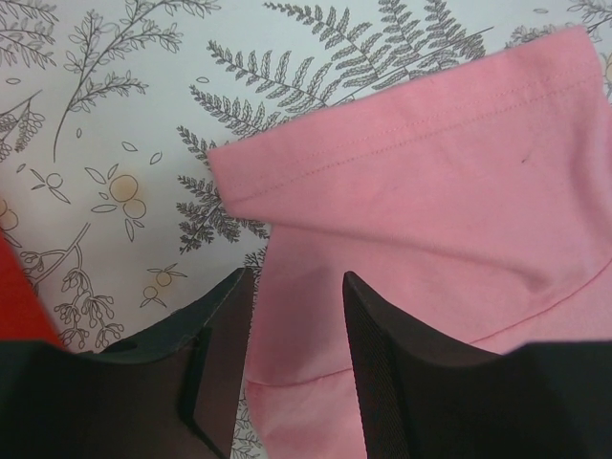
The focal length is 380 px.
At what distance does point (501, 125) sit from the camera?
0.160m

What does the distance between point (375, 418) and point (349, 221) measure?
94 millimetres

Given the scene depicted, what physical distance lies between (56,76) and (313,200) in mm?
120

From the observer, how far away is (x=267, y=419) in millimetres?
173

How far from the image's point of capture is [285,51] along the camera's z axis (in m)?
0.157

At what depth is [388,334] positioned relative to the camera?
83mm

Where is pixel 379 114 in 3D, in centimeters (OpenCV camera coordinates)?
(3.4, -5.0, 15.9)

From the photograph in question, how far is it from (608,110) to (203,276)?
19.1 cm

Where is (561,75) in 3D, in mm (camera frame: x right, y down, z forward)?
(111, -66, 156)

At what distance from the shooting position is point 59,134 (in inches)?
6.26

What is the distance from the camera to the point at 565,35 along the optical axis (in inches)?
6.10

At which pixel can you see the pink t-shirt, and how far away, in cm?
[430,191], 16.4 cm

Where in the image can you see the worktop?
(115,116)

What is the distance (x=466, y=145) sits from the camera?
0.161 m

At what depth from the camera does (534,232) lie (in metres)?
0.167

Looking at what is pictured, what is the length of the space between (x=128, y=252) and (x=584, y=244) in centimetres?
20.6
